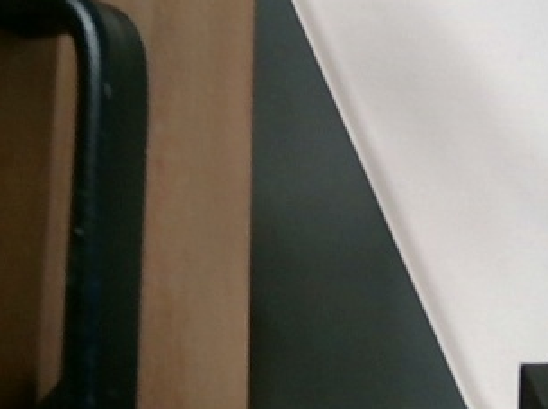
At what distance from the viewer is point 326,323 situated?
1.317 ft

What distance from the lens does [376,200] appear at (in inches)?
15.32

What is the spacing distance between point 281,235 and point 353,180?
56 millimetres

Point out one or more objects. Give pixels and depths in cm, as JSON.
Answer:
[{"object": "black bar handle", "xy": [99, 248], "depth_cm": 13.0}]

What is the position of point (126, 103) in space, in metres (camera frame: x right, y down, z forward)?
(-0.029, -0.020, 0.138)

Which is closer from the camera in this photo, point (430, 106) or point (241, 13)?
point (241, 13)

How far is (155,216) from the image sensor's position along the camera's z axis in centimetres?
20.1

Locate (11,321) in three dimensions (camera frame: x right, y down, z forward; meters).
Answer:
(-0.055, 0.025, 0.157)

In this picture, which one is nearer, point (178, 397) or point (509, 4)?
point (178, 397)

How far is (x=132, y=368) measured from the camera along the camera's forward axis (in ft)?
0.442

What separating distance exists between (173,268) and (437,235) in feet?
0.657

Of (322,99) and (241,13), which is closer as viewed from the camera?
(241,13)

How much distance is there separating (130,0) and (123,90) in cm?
7.1

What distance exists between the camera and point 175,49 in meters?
0.216

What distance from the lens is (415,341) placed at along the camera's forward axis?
0.375 m

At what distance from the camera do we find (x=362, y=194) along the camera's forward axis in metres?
0.393

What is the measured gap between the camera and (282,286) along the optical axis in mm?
415

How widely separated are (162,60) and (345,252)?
213mm
